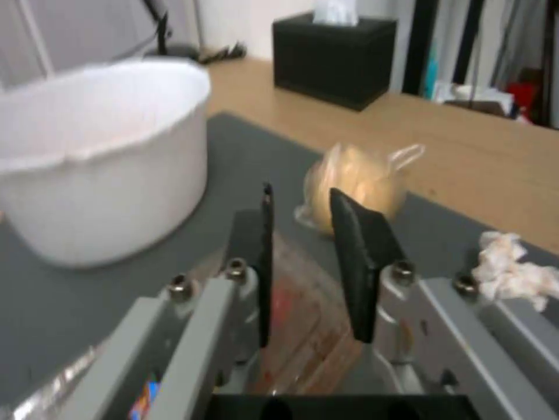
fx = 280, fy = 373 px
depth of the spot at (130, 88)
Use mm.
about 378 mm
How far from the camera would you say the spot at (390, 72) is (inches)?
about 21.5 in
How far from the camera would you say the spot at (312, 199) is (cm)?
about 26.5 cm
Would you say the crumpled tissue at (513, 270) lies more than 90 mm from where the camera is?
yes
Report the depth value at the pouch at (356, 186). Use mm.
about 247 mm
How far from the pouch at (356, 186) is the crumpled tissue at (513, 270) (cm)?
about 12.2 cm
